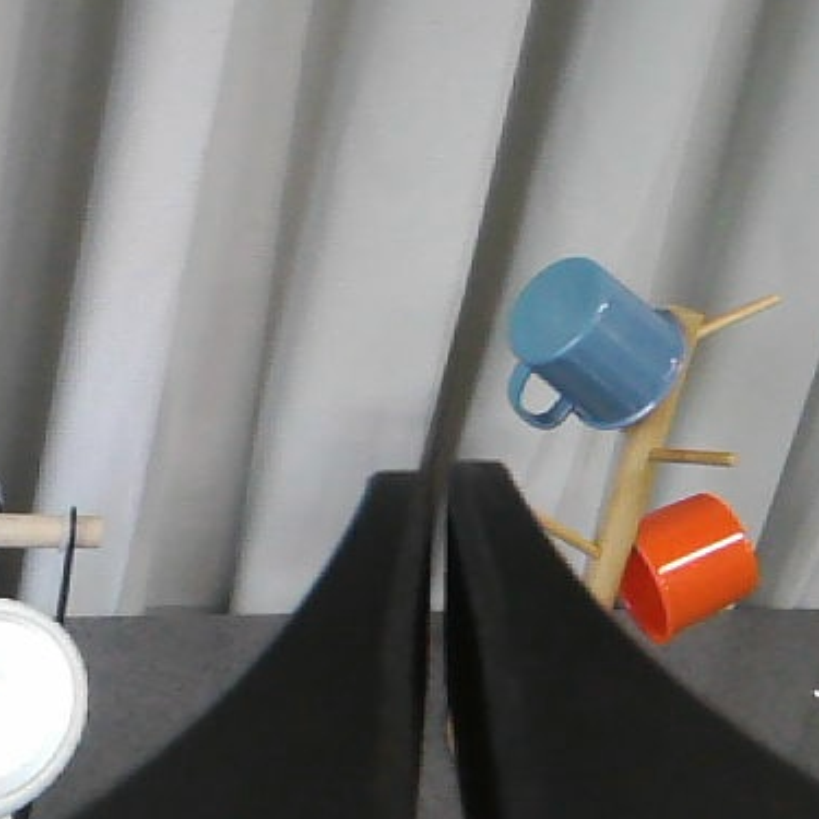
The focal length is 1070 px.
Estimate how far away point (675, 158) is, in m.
0.697
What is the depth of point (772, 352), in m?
0.772
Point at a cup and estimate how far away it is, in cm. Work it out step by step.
Location: (608, 350)
Edges: (512, 343), (686, 343)
Size in pixels = 686 - 512 = 174 px
True size: about 9.3 cm
Depth = focal length * true size / size in pixels = 1070 * 9.3 / 174 = 57.2 cm
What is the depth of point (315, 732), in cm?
6.7
